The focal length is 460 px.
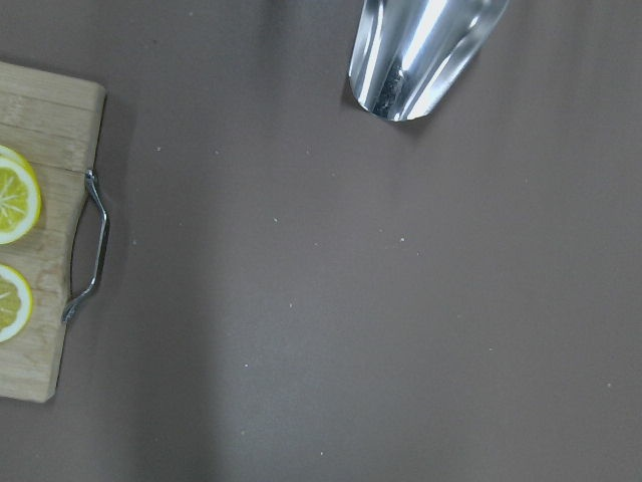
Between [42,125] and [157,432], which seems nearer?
[42,125]

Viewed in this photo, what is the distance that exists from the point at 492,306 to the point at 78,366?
33.5cm

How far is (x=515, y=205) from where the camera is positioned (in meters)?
0.381

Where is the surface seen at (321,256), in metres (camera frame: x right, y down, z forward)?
(-0.001, 0.014, 0.371)

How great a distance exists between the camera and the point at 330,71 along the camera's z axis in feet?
1.178

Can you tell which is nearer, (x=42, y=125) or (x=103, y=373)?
(x=42, y=125)

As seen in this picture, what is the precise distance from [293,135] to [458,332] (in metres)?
0.211

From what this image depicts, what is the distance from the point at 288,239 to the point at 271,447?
172 mm

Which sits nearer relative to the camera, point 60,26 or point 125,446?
point 60,26

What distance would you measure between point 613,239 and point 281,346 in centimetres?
29.3

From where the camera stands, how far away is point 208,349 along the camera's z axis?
36.9 centimetres

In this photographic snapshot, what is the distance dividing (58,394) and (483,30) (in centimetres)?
42.1

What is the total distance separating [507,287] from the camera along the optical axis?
0.387m

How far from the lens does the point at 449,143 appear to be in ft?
1.221

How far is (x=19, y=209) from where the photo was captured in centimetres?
31.5

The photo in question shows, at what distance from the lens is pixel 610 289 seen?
0.395 meters

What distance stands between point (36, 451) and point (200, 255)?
0.662 feet

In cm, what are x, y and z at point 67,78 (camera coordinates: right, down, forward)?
(-18.0, -11.3, 32.7)

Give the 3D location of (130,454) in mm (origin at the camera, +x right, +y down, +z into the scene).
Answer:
(-153, 172, 371)

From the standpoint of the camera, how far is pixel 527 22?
369mm

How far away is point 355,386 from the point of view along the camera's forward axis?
0.383 metres
